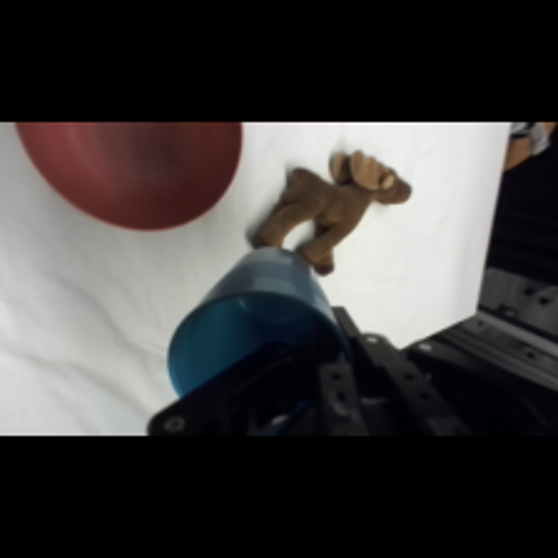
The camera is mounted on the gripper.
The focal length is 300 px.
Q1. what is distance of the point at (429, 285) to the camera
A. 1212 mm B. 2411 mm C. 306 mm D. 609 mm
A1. D

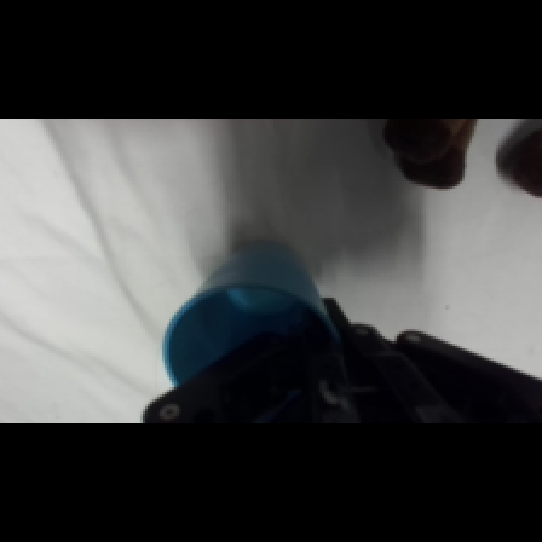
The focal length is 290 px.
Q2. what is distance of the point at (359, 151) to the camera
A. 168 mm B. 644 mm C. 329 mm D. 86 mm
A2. A

